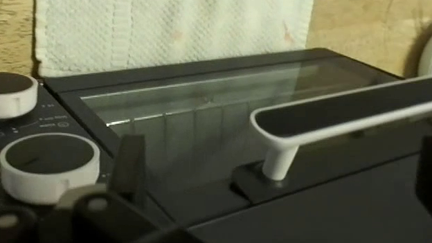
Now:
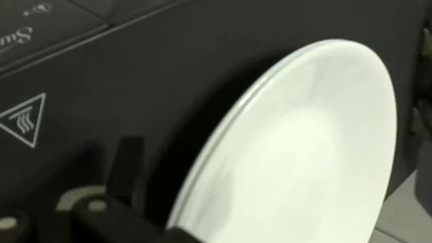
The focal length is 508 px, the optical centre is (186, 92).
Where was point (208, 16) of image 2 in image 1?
[251, 227]
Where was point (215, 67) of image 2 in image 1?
out of view
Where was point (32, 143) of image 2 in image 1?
out of view
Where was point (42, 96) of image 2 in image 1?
out of view
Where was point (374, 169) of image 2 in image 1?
out of view
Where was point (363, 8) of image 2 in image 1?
[385, 229]
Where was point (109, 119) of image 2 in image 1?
out of view
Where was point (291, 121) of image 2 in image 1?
out of view
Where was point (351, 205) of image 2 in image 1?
out of view
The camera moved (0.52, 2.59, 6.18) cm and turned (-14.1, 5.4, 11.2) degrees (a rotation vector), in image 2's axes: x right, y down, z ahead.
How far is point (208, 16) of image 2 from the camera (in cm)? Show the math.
Match in image 1: (251, 227)
Lens distortion: small
Without the rotation = (251, 227) rotated by (14.1, -5.4, -11.2) degrees = (214, 89)
Disparity in y = 89 - 16 = 73 px
Pixels from centre = 89 - 92 = -3 px
Depth = (focal length * move down - pixels from centre * move ahead) / disparity = (508 * 2.59 - (-3) * 6.18) / 73 = (1315.72 - (-18.54)) / 73 = 1334.26 / 73 = 18.3 cm
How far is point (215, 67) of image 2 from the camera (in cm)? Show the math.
Match in image 1: out of view, so can't triangulate
Depth: about 19.3 cm
